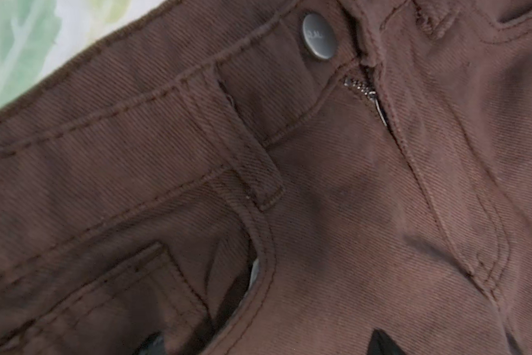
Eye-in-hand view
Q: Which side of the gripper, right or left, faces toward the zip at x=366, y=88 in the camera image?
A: right
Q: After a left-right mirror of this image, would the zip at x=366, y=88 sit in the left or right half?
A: left
